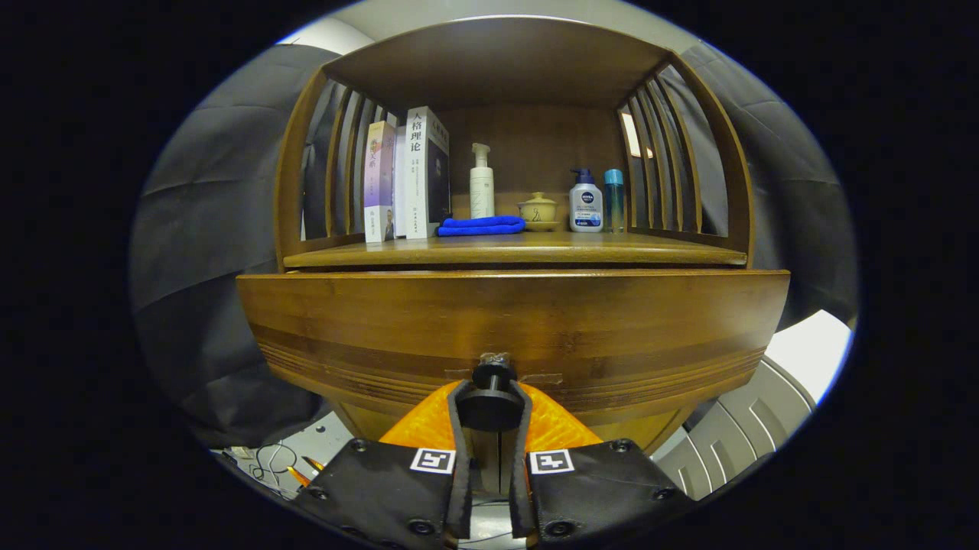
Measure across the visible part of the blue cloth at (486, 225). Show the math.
Real span: about 13.6 cm
Edge pixels: (438, 227), (524, 224)
Span in the image = sqrt((524 - 438)^2 + (227 - 224)^2) = 86 px
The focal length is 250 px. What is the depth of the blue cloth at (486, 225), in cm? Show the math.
Depth = focal length * real span / span in the image = 250 * 13.6 / 86 = 39.5 cm
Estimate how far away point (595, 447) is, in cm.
6.7
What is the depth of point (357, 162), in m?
0.345
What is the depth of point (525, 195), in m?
0.509
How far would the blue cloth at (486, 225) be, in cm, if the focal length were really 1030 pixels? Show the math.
Depth = focal length * real span / span in the image = 1030 * 13.6 / 86 = 162.9 cm
